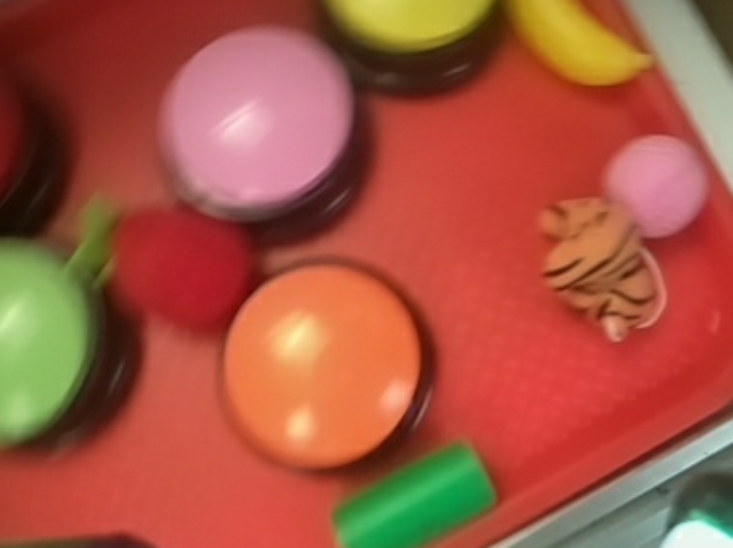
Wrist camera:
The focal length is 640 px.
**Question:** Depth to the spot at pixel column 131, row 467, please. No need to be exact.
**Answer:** The camera is 0.27 m from the spot at pixel column 131, row 467.

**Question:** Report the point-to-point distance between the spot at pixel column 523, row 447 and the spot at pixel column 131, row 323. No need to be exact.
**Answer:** Somewhere around 0.18 m.

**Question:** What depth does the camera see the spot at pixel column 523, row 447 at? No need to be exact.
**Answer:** Close to 0.26 m.

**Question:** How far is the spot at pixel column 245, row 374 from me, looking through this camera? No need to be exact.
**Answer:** Roughly 0.24 m from the viewpoint.

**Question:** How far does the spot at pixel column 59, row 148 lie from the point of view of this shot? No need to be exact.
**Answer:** It's roughly 0.30 m from the lens.

